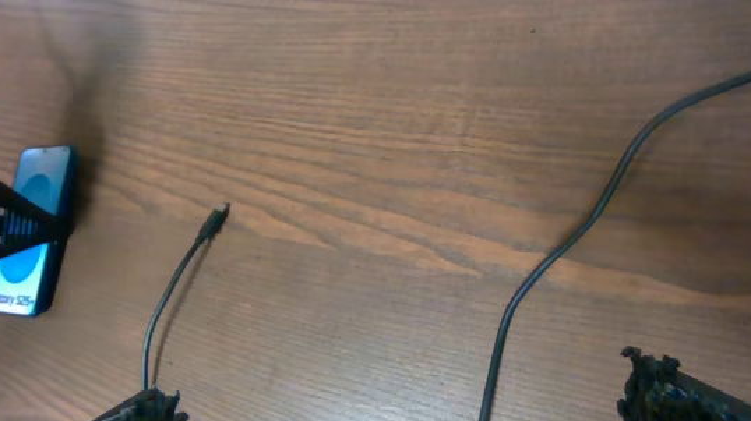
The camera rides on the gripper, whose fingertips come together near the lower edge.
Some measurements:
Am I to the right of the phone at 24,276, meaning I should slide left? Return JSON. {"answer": true}
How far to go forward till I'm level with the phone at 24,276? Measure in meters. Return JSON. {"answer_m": 0.266}
